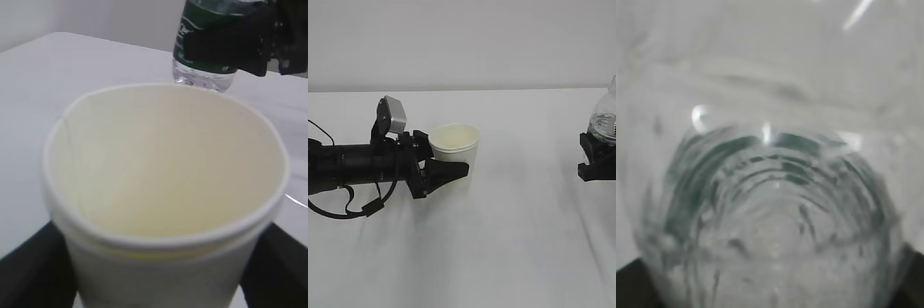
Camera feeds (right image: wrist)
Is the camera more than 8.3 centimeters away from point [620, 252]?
yes
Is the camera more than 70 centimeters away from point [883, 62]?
no
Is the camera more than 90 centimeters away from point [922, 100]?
no
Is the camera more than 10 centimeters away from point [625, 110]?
yes
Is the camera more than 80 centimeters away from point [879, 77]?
no
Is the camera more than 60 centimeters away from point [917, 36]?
no
